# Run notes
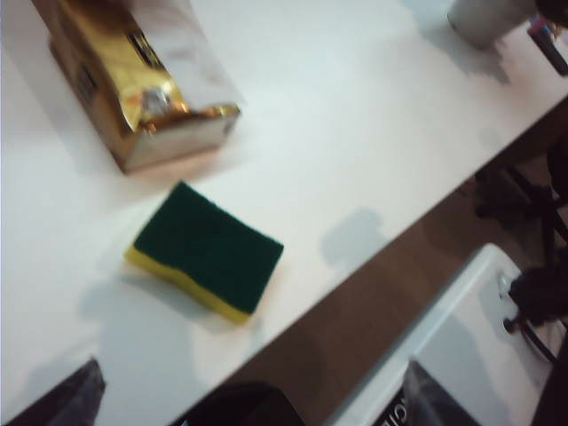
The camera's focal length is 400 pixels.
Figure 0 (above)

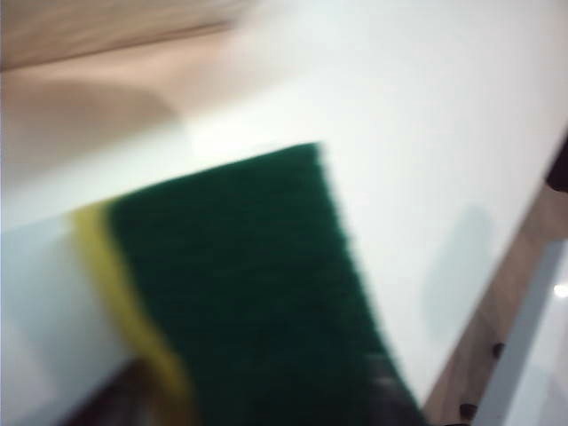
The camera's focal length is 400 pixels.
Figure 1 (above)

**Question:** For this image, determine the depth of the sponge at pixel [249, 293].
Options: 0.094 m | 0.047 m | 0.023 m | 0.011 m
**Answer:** 0.094 m

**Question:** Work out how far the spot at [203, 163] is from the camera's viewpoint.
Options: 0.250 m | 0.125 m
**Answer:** 0.125 m

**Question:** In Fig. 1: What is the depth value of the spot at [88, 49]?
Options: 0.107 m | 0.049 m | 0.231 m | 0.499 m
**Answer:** 0.107 m

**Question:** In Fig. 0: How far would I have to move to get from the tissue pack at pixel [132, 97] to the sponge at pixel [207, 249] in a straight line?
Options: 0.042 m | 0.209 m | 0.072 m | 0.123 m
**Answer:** 0.123 m

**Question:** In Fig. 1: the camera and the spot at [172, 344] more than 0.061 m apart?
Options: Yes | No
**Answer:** Yes

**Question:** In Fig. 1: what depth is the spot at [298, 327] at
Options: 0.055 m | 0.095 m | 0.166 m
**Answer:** 0.095 m

